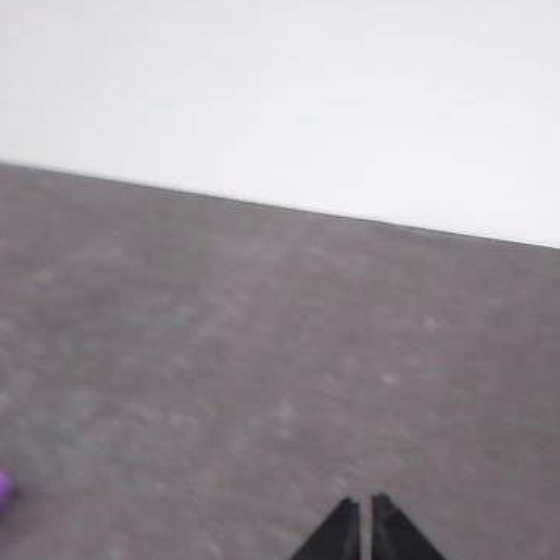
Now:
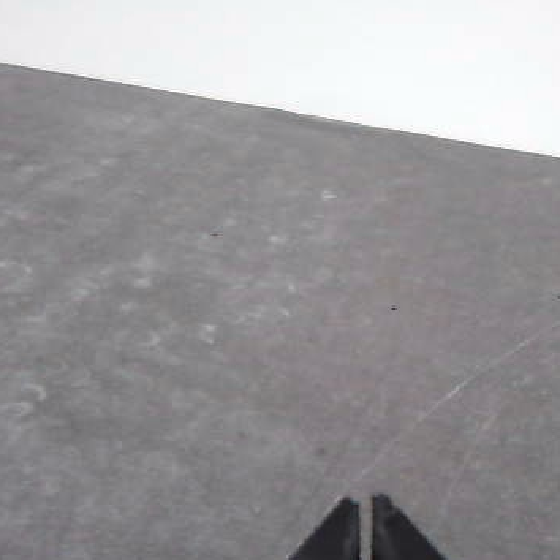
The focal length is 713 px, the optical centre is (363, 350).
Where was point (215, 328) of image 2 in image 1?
[344, 480]
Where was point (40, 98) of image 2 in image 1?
[182, 225]
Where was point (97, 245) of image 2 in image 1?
[243, 394]
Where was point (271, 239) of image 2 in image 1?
[384, 379]
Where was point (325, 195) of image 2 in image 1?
[429, 324]
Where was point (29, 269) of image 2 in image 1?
[194, 422]
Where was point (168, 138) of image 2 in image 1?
[291, 265]
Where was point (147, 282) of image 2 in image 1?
[287, 432]
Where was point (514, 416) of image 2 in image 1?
out of view
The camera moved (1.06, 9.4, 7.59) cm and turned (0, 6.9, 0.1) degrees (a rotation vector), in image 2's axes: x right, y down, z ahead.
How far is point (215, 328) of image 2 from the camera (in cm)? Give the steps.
Match in image 1: (344, 480)
Lens distortion: small
With the camera's turn undone = (344, 480) rotated by (0, -6.9, -0.1) degrees = (258, 481)
Parallax in y = 481 - 328 = 153 px
Pixels from centre = 481 - 350 = 131 px
Depth = (focal length · move down - pixels from centre · move ahead) / parallax = (713 · 9.4 - 131 · 7.59) / 153 = (6702.2 - 994.29) / 153 = 5707.91 / 153 = 37.3 cm
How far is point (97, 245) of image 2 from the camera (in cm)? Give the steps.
Match in image 1: (243, 394)
Lens distortion: small
With the camera's turn undone = (243, 394) rotated by (0, -6.9, -0.1) degrees = (153, 396)
Parallax in y = 396 - 245 = 151 px
Pixels from centre = 396 - 350 = 46 px
Depth = (focal length · move down - pixels from centre · move ahead) / parallax = (713 · 9.4 - 46 · 7.59) / 151 = (6702.2 - 349.14) / 151 = 6353.06 / 151 = 42.1 cm
